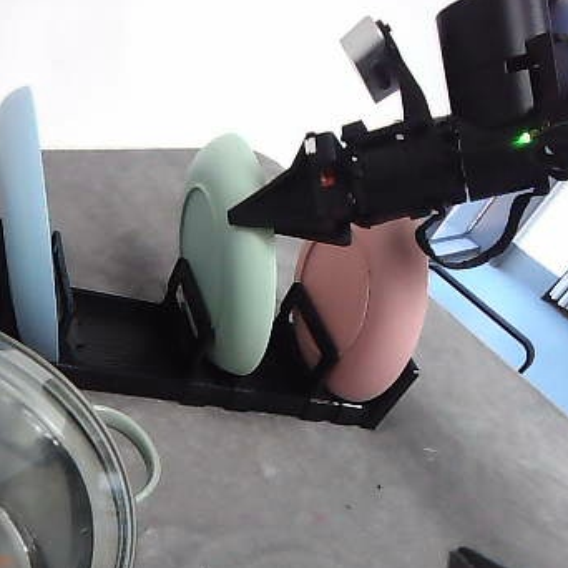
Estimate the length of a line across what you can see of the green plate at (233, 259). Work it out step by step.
True size ≈ 19.0 cm
Edge pixels: (216, 137), (239, 374)
Size in pixels = √((239 - 216)² + (374 - 137)²) = 238 px
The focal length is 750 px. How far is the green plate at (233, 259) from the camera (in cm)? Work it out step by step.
Depth = focal length × true size / size in pixels = 750 × 19.0 / 238 = 59.9 cm
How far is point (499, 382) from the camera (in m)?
0.918
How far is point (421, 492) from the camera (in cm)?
69.9
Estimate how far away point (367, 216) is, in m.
0.504
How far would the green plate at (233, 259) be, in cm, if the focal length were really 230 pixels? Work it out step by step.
Depth = focal length × true size / size in pixels = 230 × 19.0 / 238 = 18.4 cm
